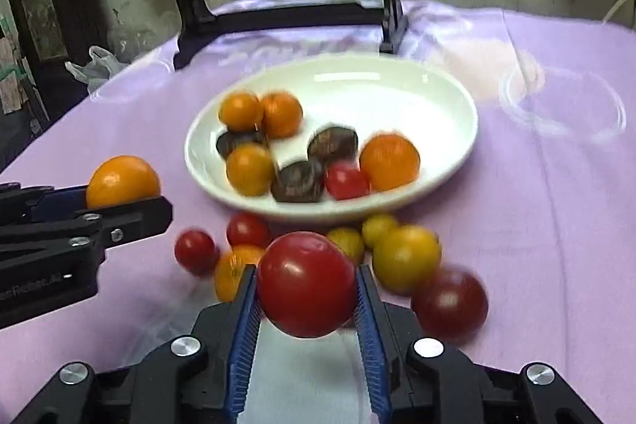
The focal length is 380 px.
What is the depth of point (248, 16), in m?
0.564
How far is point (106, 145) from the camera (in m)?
0.411
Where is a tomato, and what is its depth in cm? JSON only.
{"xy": [308, 283], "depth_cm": 10.2}
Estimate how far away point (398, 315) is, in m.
0.091
